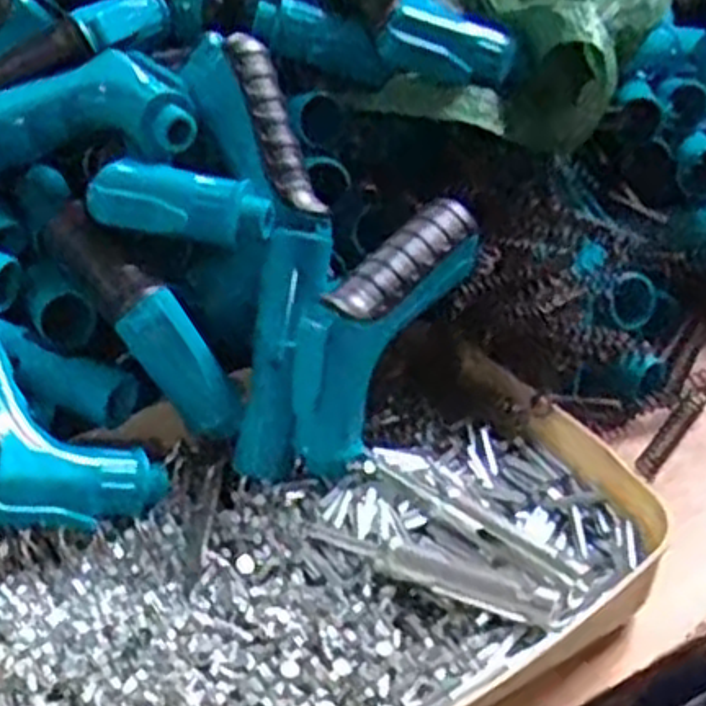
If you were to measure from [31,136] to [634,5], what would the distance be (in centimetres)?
32.9

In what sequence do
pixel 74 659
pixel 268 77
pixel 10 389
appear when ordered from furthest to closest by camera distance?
1. pixel 268 77
2. pixel 10 389
3. pixel 74 659

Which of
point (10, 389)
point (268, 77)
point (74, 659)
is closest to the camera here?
point (74, 659)

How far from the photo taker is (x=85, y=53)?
549 mm

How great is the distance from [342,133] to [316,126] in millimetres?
15

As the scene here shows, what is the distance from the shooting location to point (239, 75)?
0.51 m

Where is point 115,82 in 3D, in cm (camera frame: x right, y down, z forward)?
(-11.9, -13.4, 51.6)

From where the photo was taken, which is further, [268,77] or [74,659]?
[268,77]

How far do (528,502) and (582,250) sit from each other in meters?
0.15

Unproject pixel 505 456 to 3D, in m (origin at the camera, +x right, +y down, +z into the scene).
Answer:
(0.073, 0.051, 0.502)

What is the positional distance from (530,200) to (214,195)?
0.565ft

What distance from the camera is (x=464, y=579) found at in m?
0.42

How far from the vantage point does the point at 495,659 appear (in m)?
0.40

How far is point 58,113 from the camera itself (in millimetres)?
531

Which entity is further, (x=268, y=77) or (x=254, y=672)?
(x=268, y=77)

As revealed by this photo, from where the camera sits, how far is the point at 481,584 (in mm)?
423

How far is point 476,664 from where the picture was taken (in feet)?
1.31

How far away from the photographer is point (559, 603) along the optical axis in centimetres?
41.2

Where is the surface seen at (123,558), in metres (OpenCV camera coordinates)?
(-0.103, 0.092, 0.450)

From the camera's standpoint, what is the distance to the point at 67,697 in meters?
0.37

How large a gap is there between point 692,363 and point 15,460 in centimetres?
37.0

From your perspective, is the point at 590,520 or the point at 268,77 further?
the point at 268,77

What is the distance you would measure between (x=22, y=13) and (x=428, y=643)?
423 millimetres
